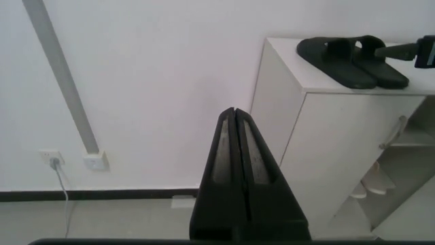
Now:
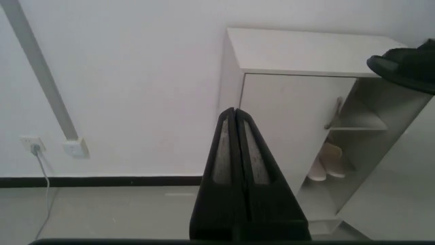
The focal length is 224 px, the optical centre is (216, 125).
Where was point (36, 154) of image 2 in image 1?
[55, 167]
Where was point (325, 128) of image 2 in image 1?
[381, 147]
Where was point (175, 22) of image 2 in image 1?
[210, 31]
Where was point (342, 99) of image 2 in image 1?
[406, 118]
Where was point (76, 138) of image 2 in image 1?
[97, 152]
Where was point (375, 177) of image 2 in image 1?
[423, 196]
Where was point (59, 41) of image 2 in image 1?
[86, 53]
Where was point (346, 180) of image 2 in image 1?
[383, 195]
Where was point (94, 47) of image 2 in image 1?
[123, 59]
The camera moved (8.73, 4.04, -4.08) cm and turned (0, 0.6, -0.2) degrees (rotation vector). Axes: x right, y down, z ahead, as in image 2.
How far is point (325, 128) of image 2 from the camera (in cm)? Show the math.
Same point in image 1: (381, 147)
Lens distortion: small
With the camera's turn undone = (381, 147) rotated by (0, -0.6, 0.2) degrees = (377, 147)
Parallax in x = 377 - 325 = 52 px
Pixels from centre = 377 - 216 = 161 px
Depth = (focal length * move right - pixels from centre * move ahead) / parallax = (224 * 8.73 - 161 * (-4.08)) / 52 = (1955.52 - (-656.88)) / 52 = 2612.4 / 52 = 50.2 cm
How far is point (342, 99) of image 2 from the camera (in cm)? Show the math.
Same point in image 1: (406, 118)
Lens distortion: small
With the camera's turn undone = (406, 118) rotated by (0, -0.6, 0.2) degrees = (402, 119)
Parallax in x = 402 - 342 = 60 px
Pixels from centre = 402 - 216 = 186 px
Depth = (focal length * move right - pixels from centre * move ahead) / parallax = (224 * 8.73 - 186 * (-4.08)) / 60 = (1955.52 - (-758.88)) / 60 = 2714.4 / 60 = 45.2 cm
